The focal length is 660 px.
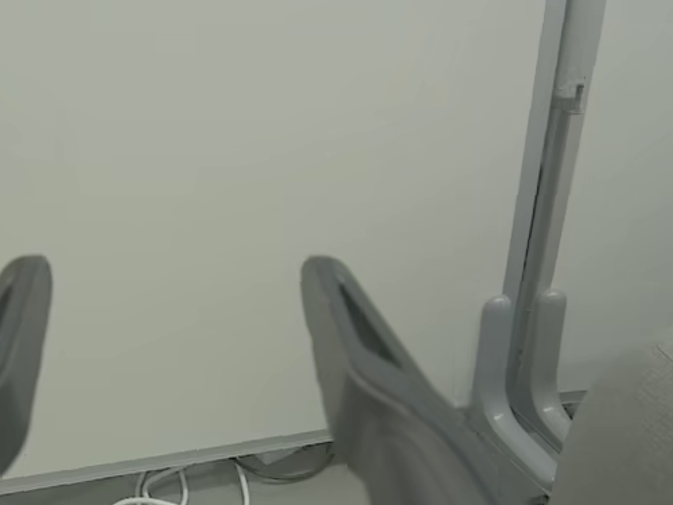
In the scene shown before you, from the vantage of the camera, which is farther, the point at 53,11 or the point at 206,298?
the point at 206,298

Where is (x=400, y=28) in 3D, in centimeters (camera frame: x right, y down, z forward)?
(6.7, -23.5, 70.8)

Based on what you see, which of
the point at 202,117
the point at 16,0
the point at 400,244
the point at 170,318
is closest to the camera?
the point at 16,0

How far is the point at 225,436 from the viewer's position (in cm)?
81.7

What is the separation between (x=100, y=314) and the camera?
692 mm

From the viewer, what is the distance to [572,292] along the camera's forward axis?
94.2 cm

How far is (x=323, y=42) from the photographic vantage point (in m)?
0.680

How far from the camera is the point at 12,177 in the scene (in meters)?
0.602

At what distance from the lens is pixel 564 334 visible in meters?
0.966

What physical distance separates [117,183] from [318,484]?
488 millimetres

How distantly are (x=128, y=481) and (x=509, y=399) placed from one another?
531 millimetres

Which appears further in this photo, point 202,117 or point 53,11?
point 202,117

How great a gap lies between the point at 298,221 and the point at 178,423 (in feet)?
0.941

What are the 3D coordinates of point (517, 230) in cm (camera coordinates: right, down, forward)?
(21.9, -2.7, 87.0)

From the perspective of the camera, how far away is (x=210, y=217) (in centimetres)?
70.2

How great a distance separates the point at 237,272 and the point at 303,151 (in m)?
0.154

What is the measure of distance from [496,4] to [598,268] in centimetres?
38.7

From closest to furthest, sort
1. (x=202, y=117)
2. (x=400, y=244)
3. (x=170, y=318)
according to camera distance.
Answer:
(x=202, y=117), (x=170, y=318), (x=400, y=244)

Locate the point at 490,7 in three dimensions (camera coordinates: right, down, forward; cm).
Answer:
(16.3, -26.4, 74.0)

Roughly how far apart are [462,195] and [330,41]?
0.252 metres

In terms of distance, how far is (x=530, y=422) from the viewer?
0.964 m

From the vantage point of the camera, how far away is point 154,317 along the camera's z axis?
0.719m

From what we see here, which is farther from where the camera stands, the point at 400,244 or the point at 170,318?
the point at 400,244
